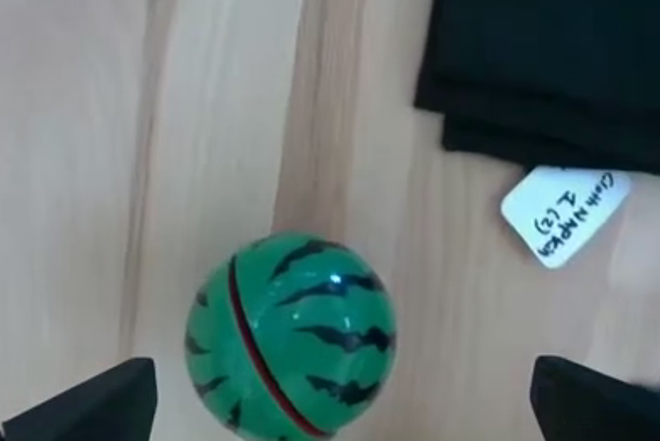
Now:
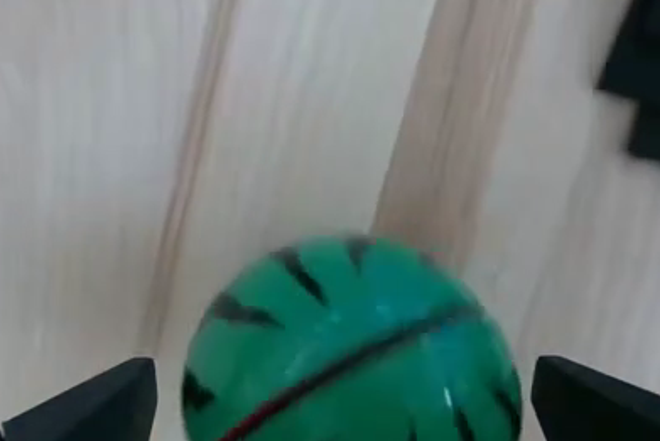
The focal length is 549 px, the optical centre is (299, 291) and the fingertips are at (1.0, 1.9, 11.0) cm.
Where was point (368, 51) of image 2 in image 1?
[253, 98]
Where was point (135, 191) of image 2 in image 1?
[105, 211]
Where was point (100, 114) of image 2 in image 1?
[73, 159]
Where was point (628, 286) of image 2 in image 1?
[460, 240]
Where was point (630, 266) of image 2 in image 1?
[459, 225]
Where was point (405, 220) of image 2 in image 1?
[297, 212]
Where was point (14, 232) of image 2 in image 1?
[22, 252]
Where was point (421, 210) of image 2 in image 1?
[306, 204]
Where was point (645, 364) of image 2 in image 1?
[483, 296]
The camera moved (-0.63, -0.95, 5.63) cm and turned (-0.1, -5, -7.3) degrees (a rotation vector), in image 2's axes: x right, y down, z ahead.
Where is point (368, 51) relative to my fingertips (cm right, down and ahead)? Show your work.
Same point in image 1: (253, 98)
Lens distortion: small
With the camera's turn undone = (253, 98) rotated by (0.1, 5, 7.3) degrees = (326, 96)
Shift in y = 96 - 51 = 45 px
Pixels from centre = 96 - 291 = -195 px
Depth = (focal length * move down - pixels from centre * move ahead) / shift = (549 * (-0.95) - (-195) * 5.63) / 45 = (-521.55 - (-1097.85)) / 45 = 576.3 / 45 = 12.8 cm
Right of the camera = (x - centre x) * depth / focal length = (368 - 299) * 12.8 / 549 = 1.6 cm
Down from the camera = (y - centre y) * depth / focal length = (51 - 291) * 12.8 / 549 = -5.6 cm
Offset = (right, down, depth) - fingertips = (1.6, -5.6, 12.8) - (1.0, 1.9, 11.0) = (0.6, -7.5, 1.8) cm
Would closing now pinch that exact spot? no
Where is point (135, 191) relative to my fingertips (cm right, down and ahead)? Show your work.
Same point in image 1: (105, 211)
Lens distortion: small
With the camera's turn undone = (105, 211) rotated by (0.1, 5, 7.3) degrees = (169, 192)
Shift in x = 169 - 135 = 34 px
Pixels from centre = 169 - 299 = -130 px
Depth = (focal length * move right - pixels from centre * move ahead) / shift = (549 * (-0.63) - (-130) * 5.63) / 34 = (-345.87 - (-731.9)) / 34 = 386.03 / 34 = 11.4 cm
Right of the camera = (x - centre x) * depth / focal length = (135 - 299) * 11.4 / 549 = -3.4 cm
Down from the camera = (y - centre y) * depth / focal length = (191 - 291) * 11.4 / 549 = -2.1 cm
Offset = (right, down, depth) - fingertips = (-3.4, -2.1, 11.4) - (1.0, 1.9, 11.0) = (-4.4, -4.0, 0.4) cm
Would closing now pinch that exact spot? no
